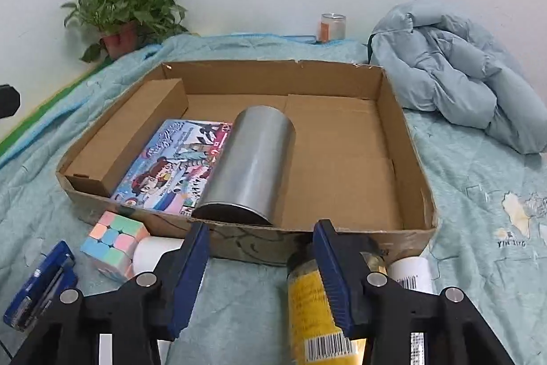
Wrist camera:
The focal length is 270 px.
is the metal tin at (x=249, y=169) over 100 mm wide nope
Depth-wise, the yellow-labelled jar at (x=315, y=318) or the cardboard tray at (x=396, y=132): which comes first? The yellow-labelled jar is closest.
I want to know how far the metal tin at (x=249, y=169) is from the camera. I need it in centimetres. Its depth is about 26 cm.
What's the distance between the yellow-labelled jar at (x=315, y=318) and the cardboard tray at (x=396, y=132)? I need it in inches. roughly 11 in
